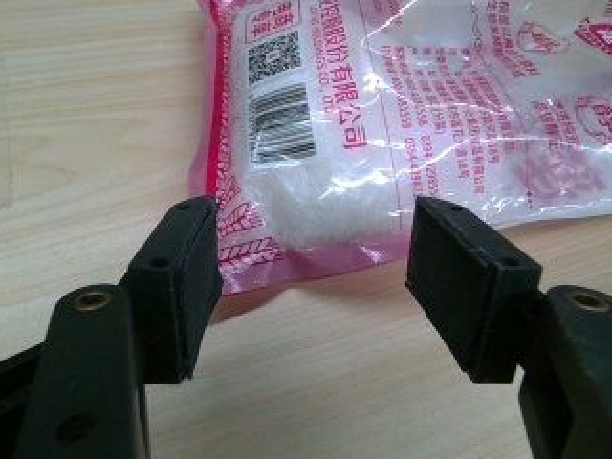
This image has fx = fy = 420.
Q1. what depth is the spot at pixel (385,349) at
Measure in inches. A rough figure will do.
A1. 6 inches.

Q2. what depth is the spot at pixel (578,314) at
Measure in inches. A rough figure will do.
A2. 3 inches.

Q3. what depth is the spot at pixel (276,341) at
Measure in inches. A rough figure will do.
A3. 5 inches.

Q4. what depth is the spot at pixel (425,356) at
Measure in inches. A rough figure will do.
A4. 6 inches.

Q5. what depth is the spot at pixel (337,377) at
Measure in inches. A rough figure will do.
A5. 5 inches.

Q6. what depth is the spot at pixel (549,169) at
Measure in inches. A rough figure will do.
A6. 5 inches.

